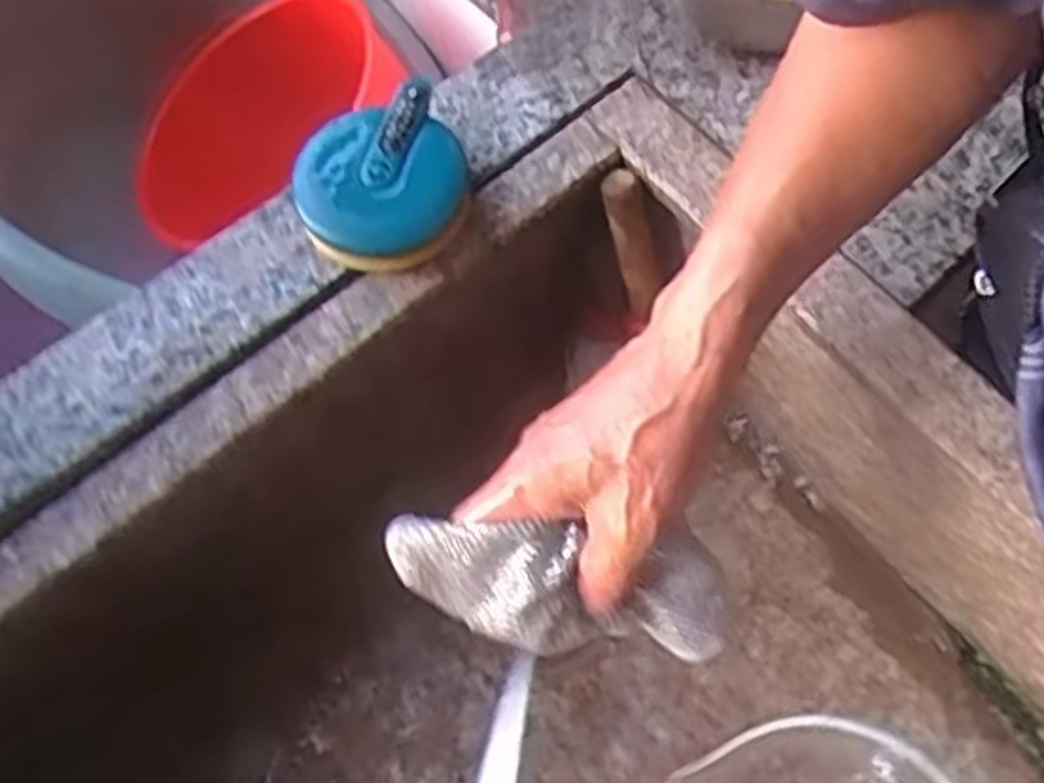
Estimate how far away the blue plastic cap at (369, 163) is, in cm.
54.0
